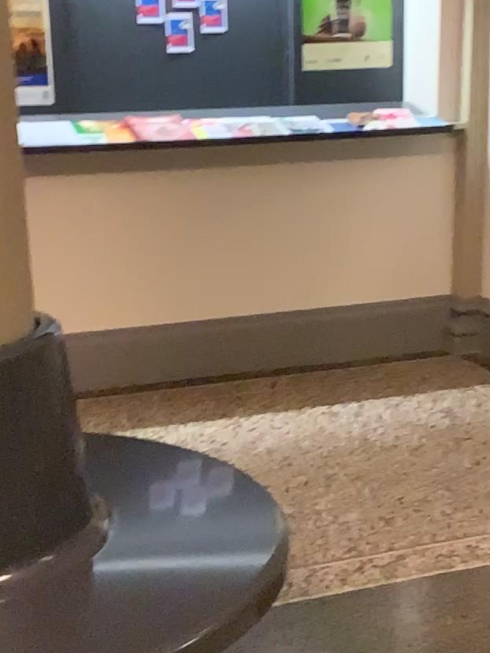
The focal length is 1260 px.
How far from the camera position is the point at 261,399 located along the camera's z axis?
16.3 ft

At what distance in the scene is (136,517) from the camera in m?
2.66

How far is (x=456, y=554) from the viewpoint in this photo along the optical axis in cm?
346

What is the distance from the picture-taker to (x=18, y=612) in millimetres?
2247

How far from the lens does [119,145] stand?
16.1 ft

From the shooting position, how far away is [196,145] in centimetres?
499
